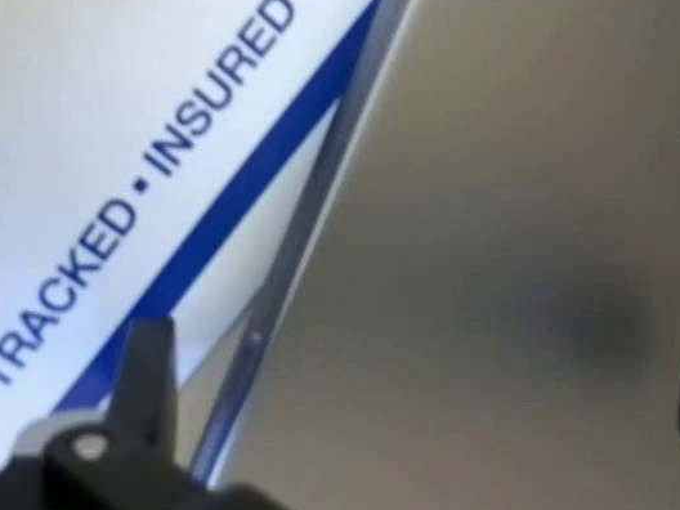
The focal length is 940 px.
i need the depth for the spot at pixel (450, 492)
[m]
0.180 metres
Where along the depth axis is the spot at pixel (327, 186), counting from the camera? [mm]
161 millimetres
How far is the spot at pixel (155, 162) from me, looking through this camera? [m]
0.156 metres
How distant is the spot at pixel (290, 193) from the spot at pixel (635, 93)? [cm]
6.4 centimetres
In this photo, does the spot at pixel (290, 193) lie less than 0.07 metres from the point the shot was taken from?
nope
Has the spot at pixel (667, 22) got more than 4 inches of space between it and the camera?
yep
